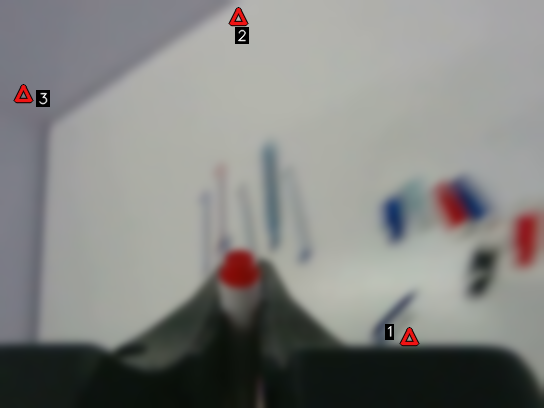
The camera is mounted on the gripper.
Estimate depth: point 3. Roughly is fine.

66 centimeters.

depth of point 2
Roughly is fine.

47 centimeters.

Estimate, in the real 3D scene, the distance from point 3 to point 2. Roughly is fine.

42 centimeters.

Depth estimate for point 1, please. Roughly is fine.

30 centimeters.

